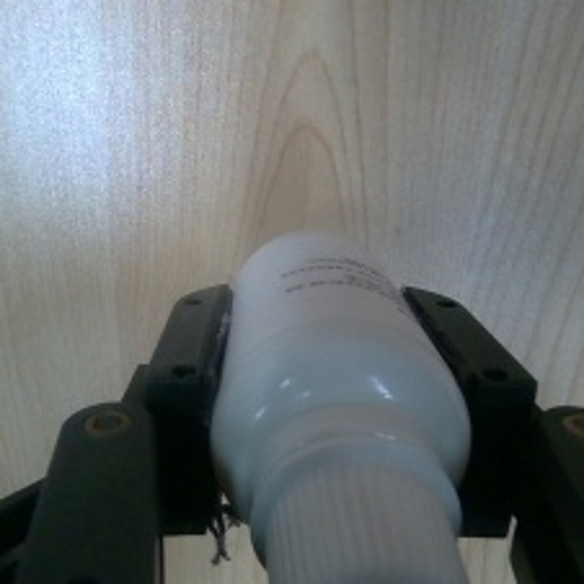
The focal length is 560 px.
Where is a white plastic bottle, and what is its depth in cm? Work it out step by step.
Position in the image: (339, 414)
Endpoints: (212, 430), (465, 423)
Apparent size = √((465 - 212)² + (430 - 423)²) = 253 px
Physical size ≈ 3.4 cm
Depth = focal length · physical size / apparent size = 560 · 3.4 / 253 = 7.5 cm
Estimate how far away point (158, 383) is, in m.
0.078
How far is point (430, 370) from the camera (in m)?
0.074
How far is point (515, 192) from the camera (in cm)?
13.4
